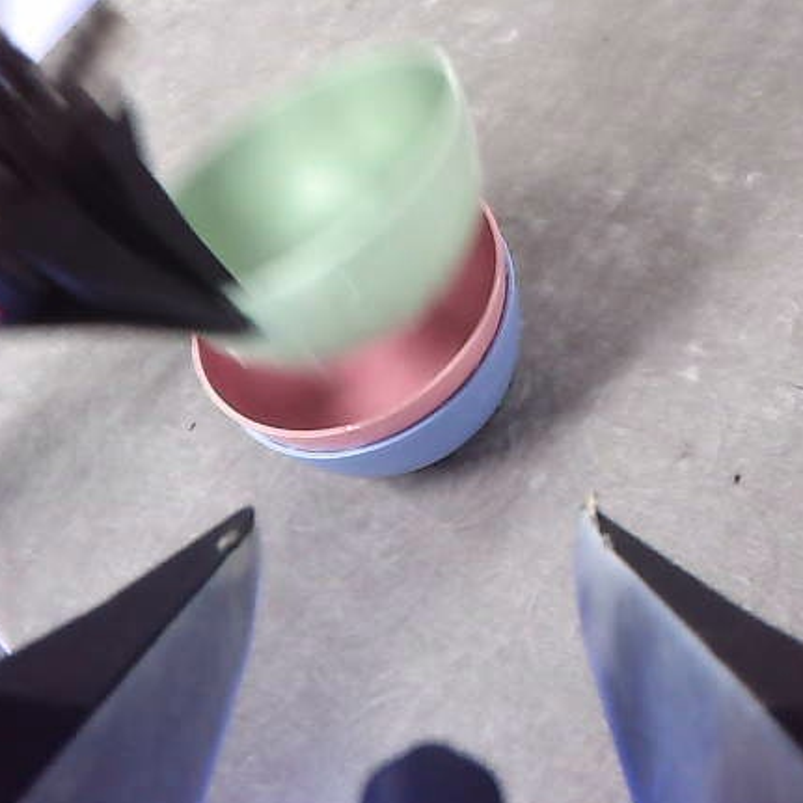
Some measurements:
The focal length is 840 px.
the green bowl near (336,205) fingertip range (cm): 28.5
the red bowl near (360,397) fingertip range (cm): 30.3
the blue bowl near (423,444) fingertip range (cm): 21.5
